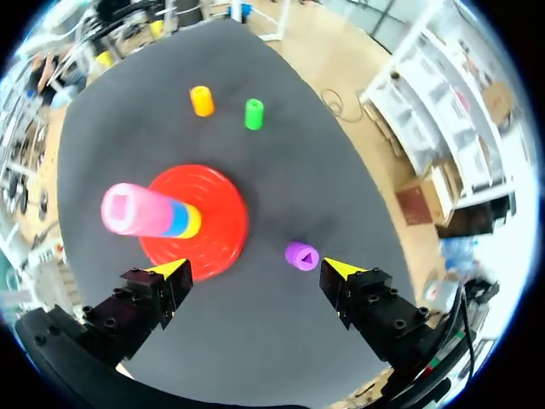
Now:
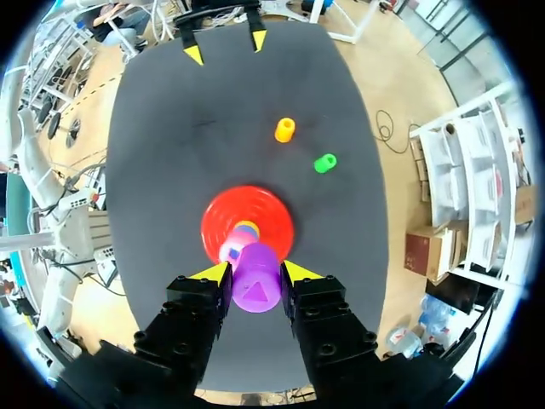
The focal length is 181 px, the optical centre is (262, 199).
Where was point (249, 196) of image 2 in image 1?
[180, 175]
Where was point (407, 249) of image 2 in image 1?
[403, 207]
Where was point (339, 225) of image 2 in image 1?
[300, 176]
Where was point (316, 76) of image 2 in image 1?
[229, 54]
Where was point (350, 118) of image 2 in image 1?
[272, 73]
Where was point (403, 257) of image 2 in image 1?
[402, 217]
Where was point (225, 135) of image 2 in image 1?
[151, 131]
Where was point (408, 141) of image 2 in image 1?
[360, 107]
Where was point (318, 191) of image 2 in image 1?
[260, 147]
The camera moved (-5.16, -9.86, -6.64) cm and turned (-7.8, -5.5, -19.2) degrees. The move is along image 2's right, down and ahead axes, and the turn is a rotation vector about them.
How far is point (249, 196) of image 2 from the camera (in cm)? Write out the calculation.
Same point in image 1: (180, 175)
Lens distortion: too large to triangulate
Estimated depth ≈ 31.4 cm
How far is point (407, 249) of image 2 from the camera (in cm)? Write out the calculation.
Same point in image 1: (403, 207)
Lens distortion: too large to triangulate
Estimated depth ≈ 102.9 cm
